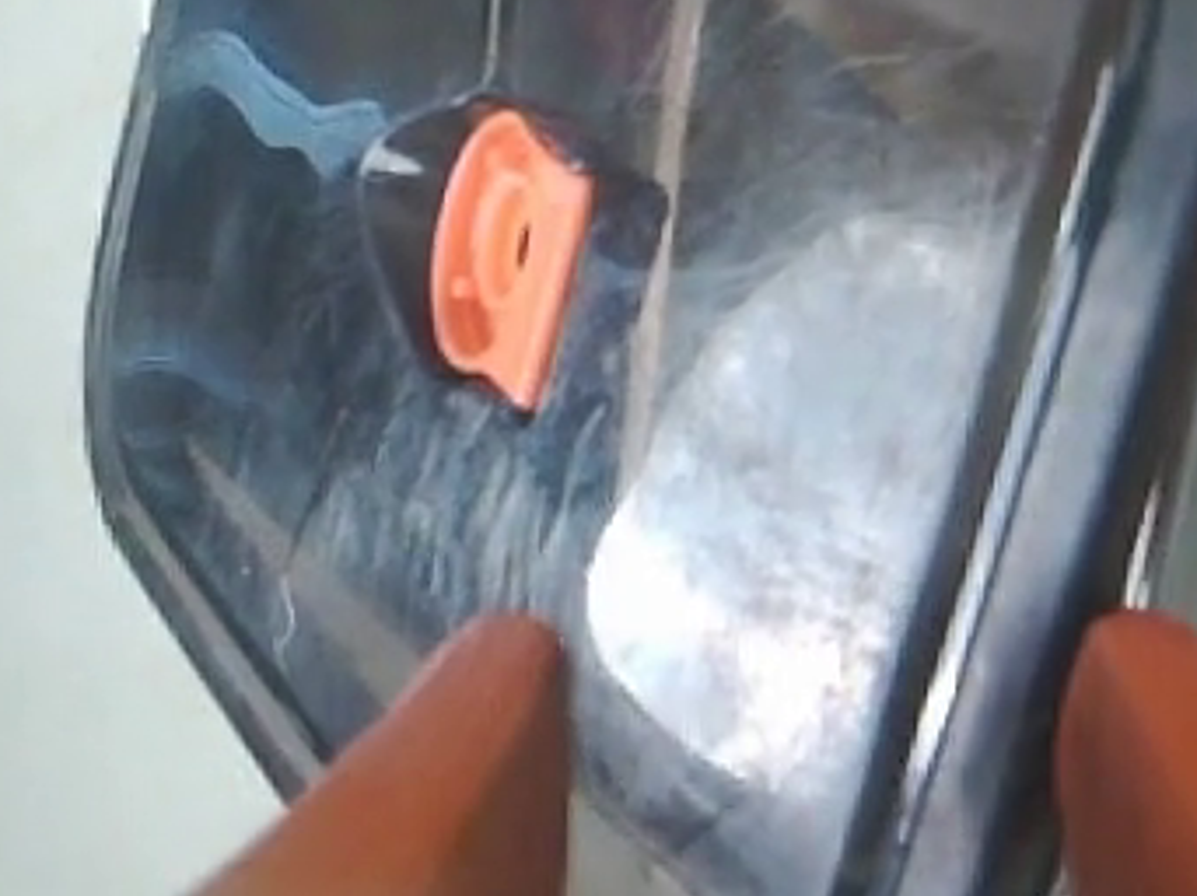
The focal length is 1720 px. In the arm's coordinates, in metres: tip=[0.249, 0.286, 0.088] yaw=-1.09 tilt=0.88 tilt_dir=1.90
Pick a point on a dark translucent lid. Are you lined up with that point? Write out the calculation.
Dark translucent lid: at (652, 26)
Going straight down, the gripper lands at: (921, 705)
Gap right in the picture ≈ -0.057 m
Gap up in the picture ≈ 0.043 m
Picture right, in the arm's axes = (cos(yaw), sin(yaw)) = (cos(-1.09), sin(-1.09)) = (0.462, -0.887)
Picture up, in the arm's axes = (-sin(yaw), cos(yaw)) = (0.887, 0.462)
Move = gap right × picture right + gap up × picture up = -0.057 × (0.462, -0.887) + 0.043 × (0.887, 0.462) = (0.012, 0.070) m
New position = tip + move = (0.249, 0.286) + (0.012, 0.070) = (0.261, 0.356) m
Distance to move = √(0.012² + 0.070²) = 0.071 m
Lined up (within 0.02 m)? 0.071 ≥ 0.02, so no
